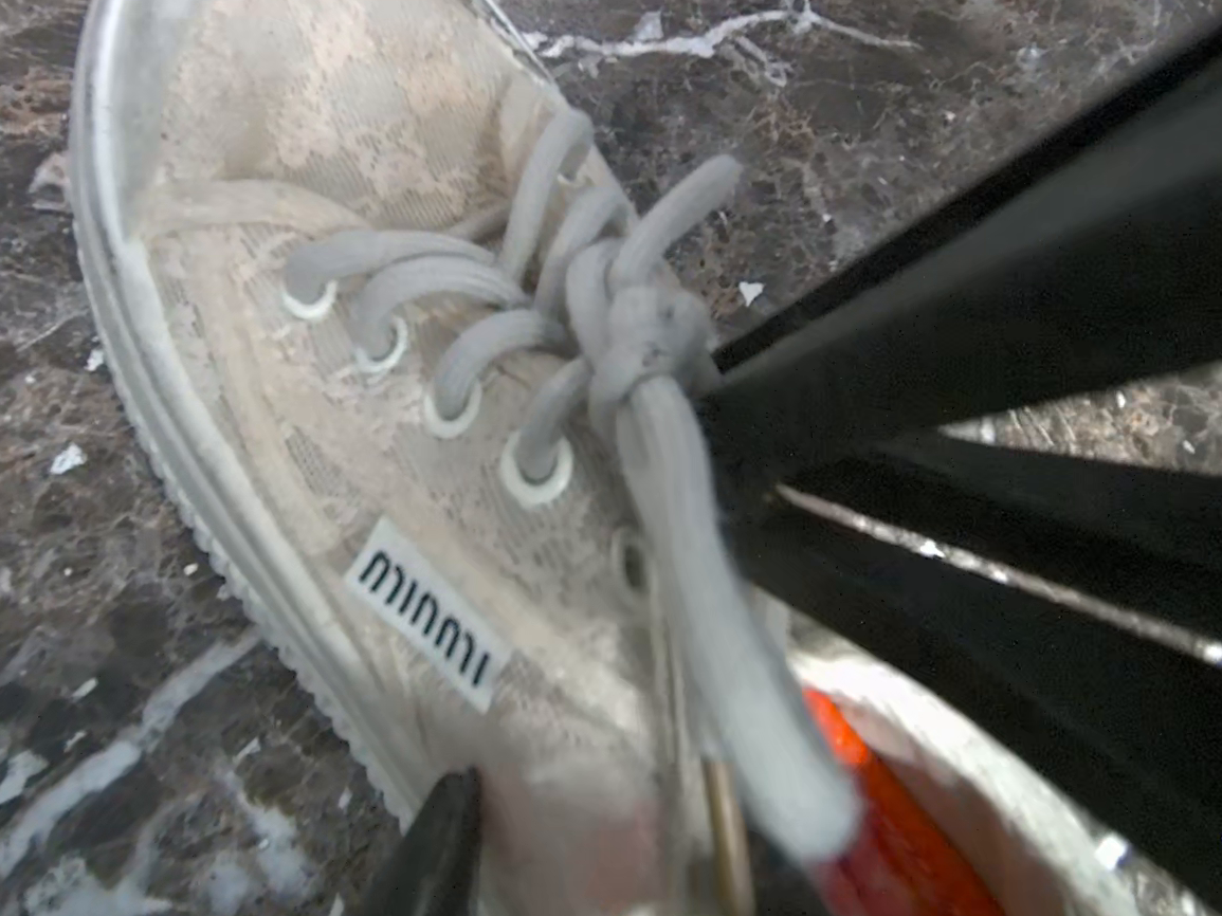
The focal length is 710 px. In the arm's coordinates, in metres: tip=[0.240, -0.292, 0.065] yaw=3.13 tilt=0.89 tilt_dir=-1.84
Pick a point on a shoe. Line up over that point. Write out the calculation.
Shoe: pixel (353, 110)
Where the gripper would land: (581, 800)
Offset right in the image ~ -0.041 m
Offset up in the image ~ 0.107 m
Image right, in the arm's axes = (cos(yaw), sin(yaw)) = (cos(3.13), sin(3.13)) = (-1.000, 0.012)
Image up, in the arm's axes = (-sin(yaw), cos(yaw)) = (-0.012, -1.000)
Move = offset right * image right + offset up * image up = -0.041 * (-1.000, 0.012) + 0.107 * (-0.012, -1.000) = (0.040, -0.107) m
Target = tip + move = (0.240, -0.292) + (0.040, -0.107) = (0.280, -0.399) m
Distance to move = sqrt(0.040**2 + (-0.107)**2) = 0.114 m
Lined up already (within 0.02 m)? 0.114 >= 0.02, so no
